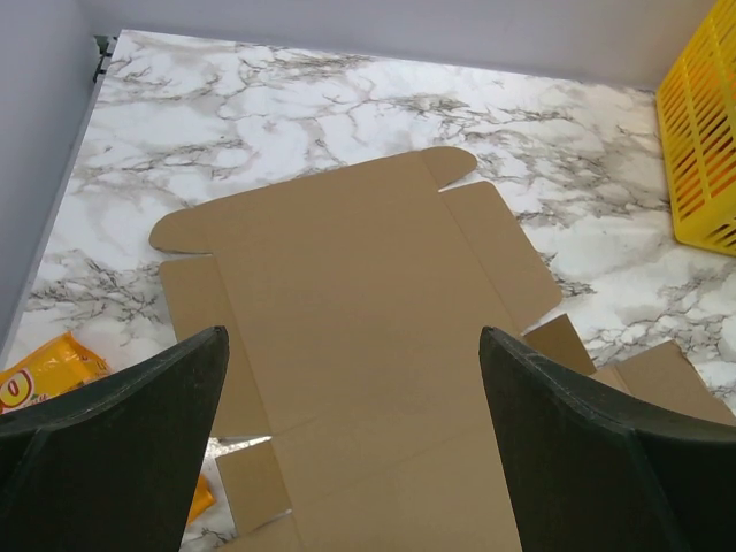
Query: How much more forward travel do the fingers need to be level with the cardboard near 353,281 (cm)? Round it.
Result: About 20 cm
